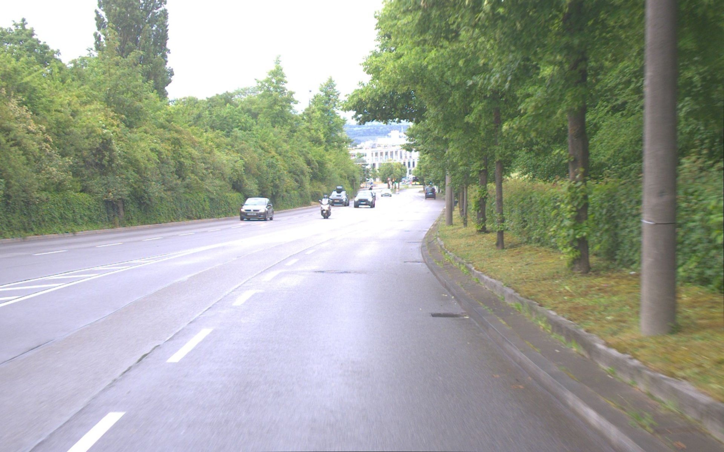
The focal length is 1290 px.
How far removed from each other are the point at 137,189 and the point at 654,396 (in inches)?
1945

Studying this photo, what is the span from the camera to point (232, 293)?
20.9m

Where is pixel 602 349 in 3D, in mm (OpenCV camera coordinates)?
(2033, 1069, 10832)

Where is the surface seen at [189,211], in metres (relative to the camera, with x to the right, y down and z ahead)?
(-9.09, -0.53, 69.09)

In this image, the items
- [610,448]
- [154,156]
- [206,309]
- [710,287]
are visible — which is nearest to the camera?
[610,448]

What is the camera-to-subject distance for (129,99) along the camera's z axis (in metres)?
66.0

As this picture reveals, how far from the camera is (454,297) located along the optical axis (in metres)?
20.7

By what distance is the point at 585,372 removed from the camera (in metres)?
10.4

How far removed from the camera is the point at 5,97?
1789 inches

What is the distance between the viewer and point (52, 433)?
8.36 metres

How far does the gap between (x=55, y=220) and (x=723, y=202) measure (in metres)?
36.9

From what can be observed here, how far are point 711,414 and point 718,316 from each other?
14.1ft

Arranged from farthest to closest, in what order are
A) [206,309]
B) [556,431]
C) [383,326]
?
1. [206,309]
2. [383,326]
3. [556,431]

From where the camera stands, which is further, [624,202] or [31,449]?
[624,202]

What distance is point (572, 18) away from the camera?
1756 centimetres

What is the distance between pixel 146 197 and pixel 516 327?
47.4 m

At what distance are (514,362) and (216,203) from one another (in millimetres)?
64712

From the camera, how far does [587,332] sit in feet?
39.6

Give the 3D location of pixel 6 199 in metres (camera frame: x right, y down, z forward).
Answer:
(-11.45, -0.70, 41.92)

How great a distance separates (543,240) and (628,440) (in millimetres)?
19104

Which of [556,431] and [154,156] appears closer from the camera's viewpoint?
[556,431]

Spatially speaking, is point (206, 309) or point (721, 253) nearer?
point (721, 253)

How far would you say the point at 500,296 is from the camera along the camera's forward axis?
18.2 meters
